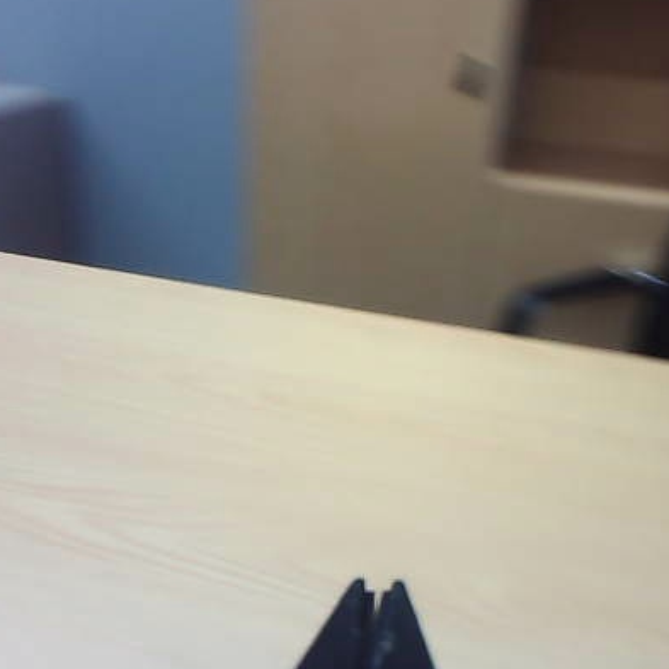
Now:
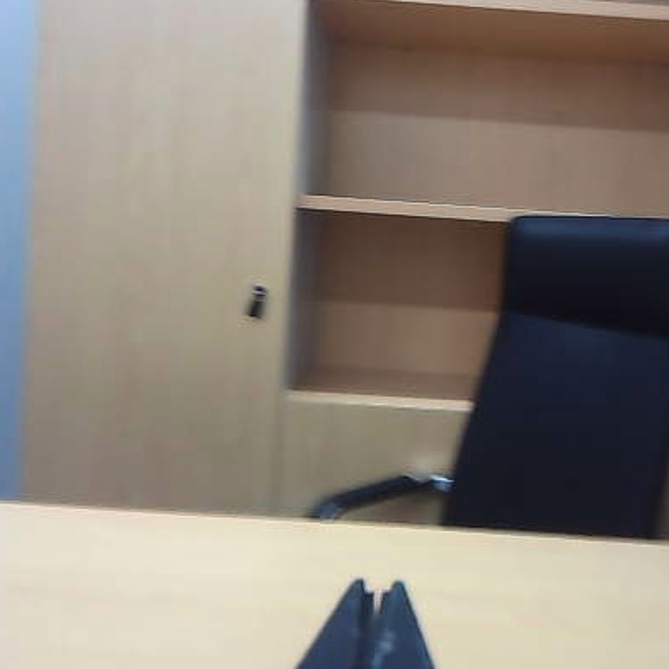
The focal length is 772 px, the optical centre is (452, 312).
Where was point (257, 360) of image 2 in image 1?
[461, 139]
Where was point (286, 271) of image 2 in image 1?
[503, 39]
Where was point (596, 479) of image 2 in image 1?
out of view
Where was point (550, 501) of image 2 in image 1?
out of view
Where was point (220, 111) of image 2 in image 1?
out of view
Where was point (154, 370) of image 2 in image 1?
[358, 144]
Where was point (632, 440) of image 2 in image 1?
out of view
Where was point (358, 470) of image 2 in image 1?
[557, 259]
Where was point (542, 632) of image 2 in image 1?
out of view
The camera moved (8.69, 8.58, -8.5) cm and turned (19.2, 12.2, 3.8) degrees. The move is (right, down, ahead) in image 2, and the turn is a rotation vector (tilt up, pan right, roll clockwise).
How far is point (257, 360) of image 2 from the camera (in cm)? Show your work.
Match in image 1: (461, 139)
Lens distortion: small
Corrected for the turn = (461, 139) rotated by (-19.2, -12.2, -3.8) degrees = (291, 406)
Parallax in y = 406 - 360 = 46 px
Pixels from centre = 406 - 312 = 94 px
Depth = (focal length · move down - pixels from centre · move ahead) / parallax = (772 · 8.58 - 94 · (-8.5)) / 46 = (6623.76 - (-799)) / 46 = 7422.76 / 46 = 161.4 cm
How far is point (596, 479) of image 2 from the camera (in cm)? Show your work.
Match in image 1: out of view, so can't triangulate
Depth by eye ≈ 132.4 cm
